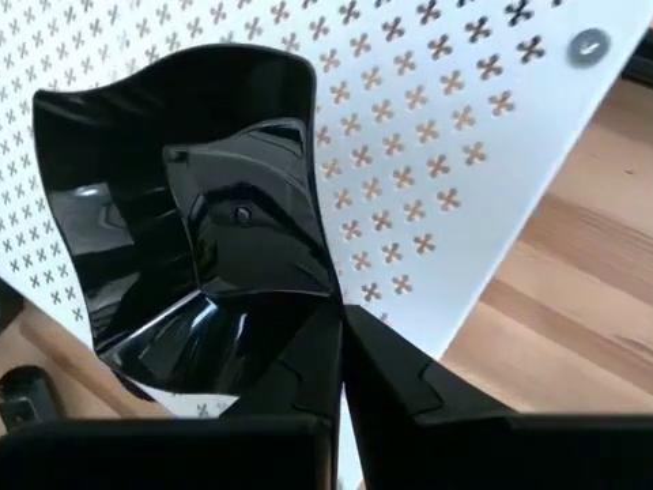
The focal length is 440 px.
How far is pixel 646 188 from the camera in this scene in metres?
0.238

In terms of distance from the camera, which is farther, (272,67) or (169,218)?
(169,218)

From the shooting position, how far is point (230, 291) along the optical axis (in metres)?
0.141

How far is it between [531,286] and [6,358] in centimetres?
51.5

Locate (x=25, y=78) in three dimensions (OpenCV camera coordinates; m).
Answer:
(-0.141, -0.078, 0.198)

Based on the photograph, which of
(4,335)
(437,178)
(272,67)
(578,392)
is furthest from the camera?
(4,335)

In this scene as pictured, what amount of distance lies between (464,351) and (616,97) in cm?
16.6

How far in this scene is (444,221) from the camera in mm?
143

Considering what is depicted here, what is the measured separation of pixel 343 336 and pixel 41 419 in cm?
47.2

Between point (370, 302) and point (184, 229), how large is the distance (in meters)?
0.068

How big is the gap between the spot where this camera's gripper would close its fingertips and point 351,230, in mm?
51

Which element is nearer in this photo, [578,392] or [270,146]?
[270,146]

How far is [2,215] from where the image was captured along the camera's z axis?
218 mm

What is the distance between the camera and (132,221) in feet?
0.479

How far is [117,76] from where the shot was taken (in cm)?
17.9

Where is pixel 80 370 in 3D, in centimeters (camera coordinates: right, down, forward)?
(-24.1, 12.3, 41.7)

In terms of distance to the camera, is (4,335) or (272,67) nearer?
(272,67)

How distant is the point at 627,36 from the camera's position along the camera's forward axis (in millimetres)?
119

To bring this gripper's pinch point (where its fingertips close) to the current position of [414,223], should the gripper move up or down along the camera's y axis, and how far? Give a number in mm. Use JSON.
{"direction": "up", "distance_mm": 26}

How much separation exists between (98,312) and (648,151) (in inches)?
10.69

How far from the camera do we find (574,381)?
0.877 feet

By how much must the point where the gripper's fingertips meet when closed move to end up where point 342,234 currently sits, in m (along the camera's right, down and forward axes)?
(0.001, -0.022, 0.046)

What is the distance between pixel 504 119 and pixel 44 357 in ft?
1.575

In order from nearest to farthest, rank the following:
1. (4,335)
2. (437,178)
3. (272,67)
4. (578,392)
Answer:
(272,67), (437,178), (578,392), (4,335)

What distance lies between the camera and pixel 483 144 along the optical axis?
13.5 centimetres

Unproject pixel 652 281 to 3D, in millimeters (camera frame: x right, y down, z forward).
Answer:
(175, 19, 244)

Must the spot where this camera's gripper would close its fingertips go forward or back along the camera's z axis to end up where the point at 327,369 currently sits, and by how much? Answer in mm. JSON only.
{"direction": "back", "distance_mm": 39}
